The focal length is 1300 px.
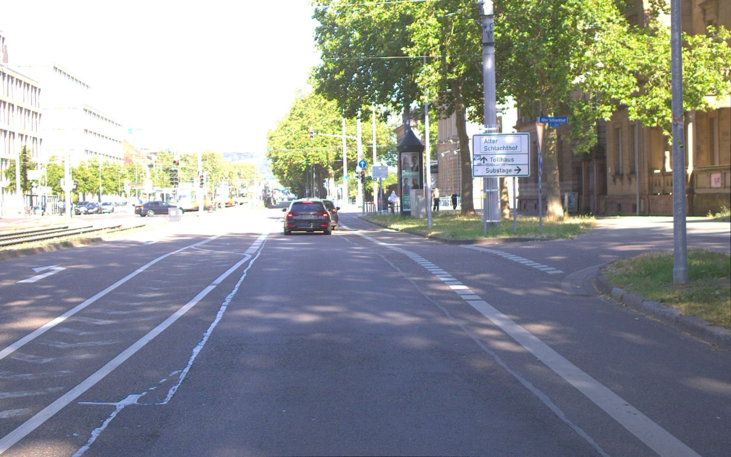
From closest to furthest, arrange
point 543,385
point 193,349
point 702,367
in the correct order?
point 543,385, point 702,367, point 193,349

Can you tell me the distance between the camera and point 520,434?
856 cm

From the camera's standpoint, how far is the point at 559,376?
1115 cm

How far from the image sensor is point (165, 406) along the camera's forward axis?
9.43 m

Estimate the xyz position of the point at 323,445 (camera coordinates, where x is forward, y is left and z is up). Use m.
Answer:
(8.01, 0.24, -1.35)

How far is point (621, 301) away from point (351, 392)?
314 inches

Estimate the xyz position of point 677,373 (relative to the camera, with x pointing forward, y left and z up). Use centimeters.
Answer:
(1149, -277, -131)

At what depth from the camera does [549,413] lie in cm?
942

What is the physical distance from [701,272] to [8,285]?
35.3ft

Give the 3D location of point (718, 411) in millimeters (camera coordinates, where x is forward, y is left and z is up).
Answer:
(9530, -2596, -1363)

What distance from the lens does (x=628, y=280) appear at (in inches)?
733

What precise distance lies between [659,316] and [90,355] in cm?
695

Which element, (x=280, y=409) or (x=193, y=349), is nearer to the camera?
(x=280, y=409)

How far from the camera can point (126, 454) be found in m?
7.74

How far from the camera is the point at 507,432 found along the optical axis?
8639 millimetres

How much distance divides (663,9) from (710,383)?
38695 mm

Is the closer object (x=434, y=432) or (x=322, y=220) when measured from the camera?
(x=434, y=432)

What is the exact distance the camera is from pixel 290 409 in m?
9.44

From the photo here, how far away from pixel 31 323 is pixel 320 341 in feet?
12.4

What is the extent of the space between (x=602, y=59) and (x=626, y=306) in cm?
2735

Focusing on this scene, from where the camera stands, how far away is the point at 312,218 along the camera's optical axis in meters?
50.9

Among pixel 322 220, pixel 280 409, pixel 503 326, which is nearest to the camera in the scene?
pixel 280 409

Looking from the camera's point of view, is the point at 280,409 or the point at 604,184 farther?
the point at 604,184
